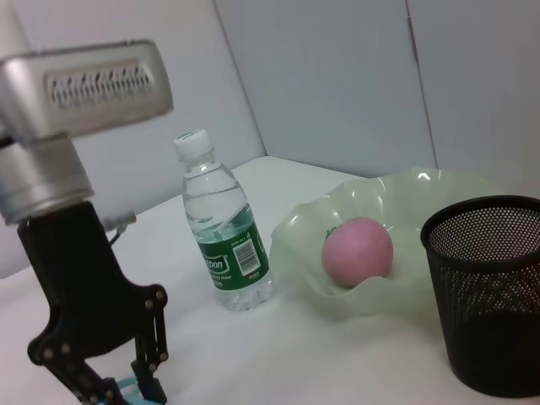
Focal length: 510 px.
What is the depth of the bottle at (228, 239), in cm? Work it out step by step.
Actual span ≈ 17.8 cm
Opposite edges: (187, 133), (254, 306)
Span in the image = √((254 − 187)² + (306 − 133)²) = 186 px
Distance = focal length × actual span / span in the image = 510 × 17.8 / 186 = 48.8 cm
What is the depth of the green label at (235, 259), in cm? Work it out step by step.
Actual span ≈ 5.5 cm
Opposite edges: (209, 270), (263, 249)
Span in the image = √((263 − 209)² + (270 − 249)²) = 58 px
Distance = focal length × actual span / span in the image = 510 × 5.5 / 58 = 48.4 cm
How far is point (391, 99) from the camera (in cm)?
61.1
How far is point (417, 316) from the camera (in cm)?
42.0
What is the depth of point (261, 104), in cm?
87.6
